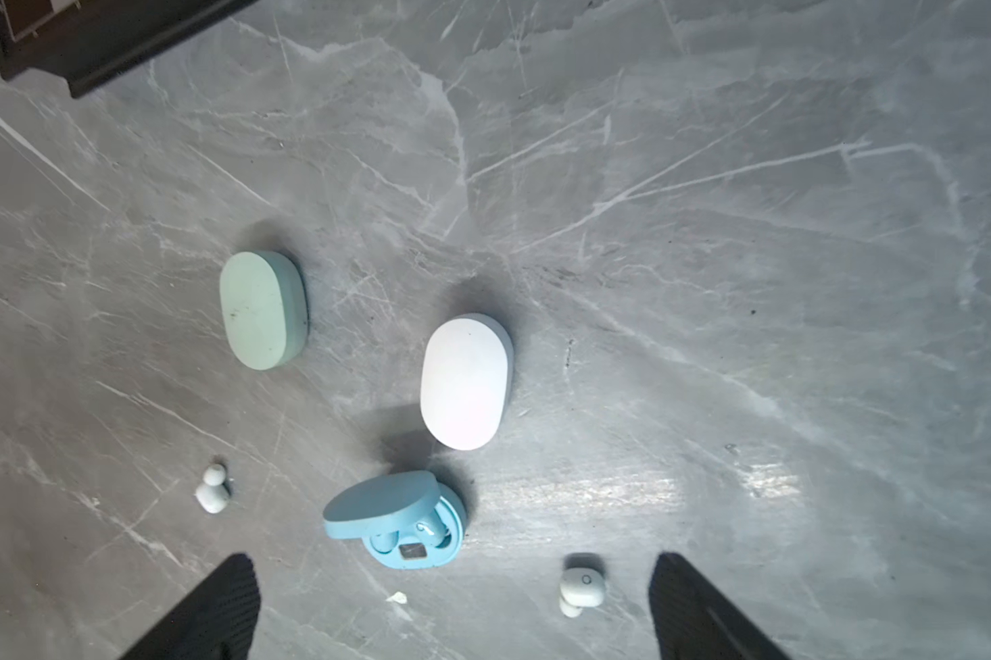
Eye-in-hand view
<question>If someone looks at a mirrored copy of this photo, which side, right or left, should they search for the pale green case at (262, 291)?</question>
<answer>right</answer>
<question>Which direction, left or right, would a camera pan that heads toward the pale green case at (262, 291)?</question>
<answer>left</answer>
